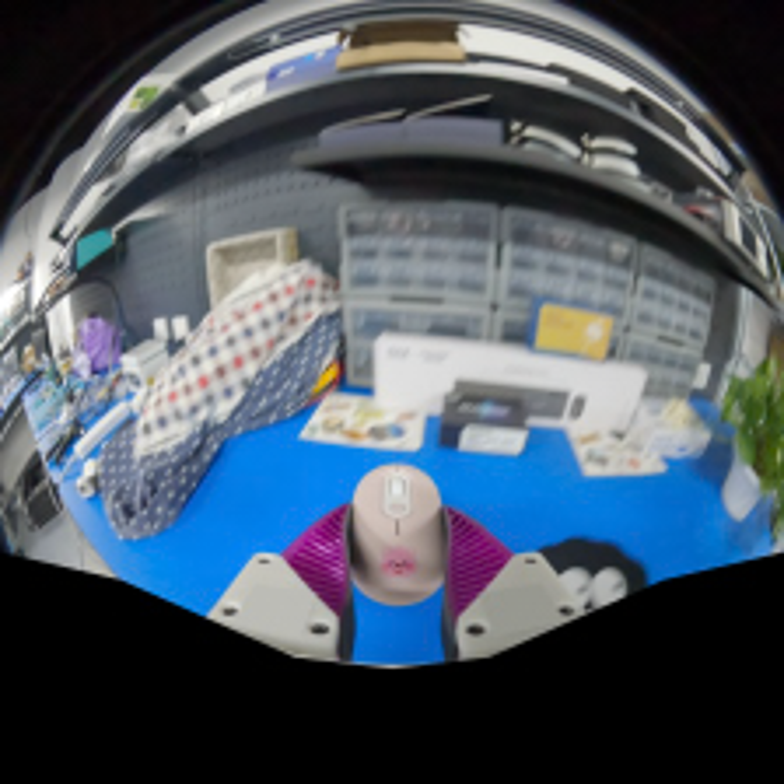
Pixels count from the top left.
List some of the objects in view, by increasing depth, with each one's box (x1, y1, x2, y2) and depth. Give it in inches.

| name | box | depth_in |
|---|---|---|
| checkered cloth | [98, 315, 340, 539] | 12.6 |
| yellow card | [536, 304, 612, 360] | 17.8 |
| sticker sheet | [567, 430, 668, 476] | 18.2 |
| black small box | [441, 382, 528, 455] | 19.0 |
| checkered cloth | [136, 262, 340, 458] | 20.4 |
| cardboard box | [374, 332, 648, 430] | 21.6 |
| sticker sheet | [301, 392, 424, 452] | 22.6 |
| beige basket | [206, 228, 298, 308] | 29.3 |

